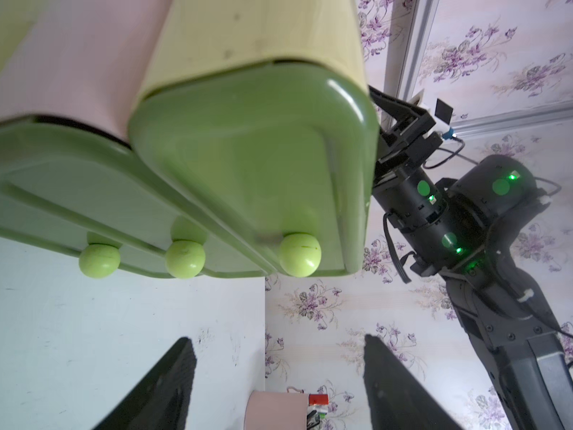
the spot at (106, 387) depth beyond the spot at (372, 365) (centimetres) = 12.6
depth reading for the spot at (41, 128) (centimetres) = 6.6
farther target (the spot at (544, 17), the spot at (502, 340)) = spot at (544, 17)
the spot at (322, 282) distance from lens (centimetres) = 69.3
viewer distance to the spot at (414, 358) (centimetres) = 60.5
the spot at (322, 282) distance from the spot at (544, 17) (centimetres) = 69.8
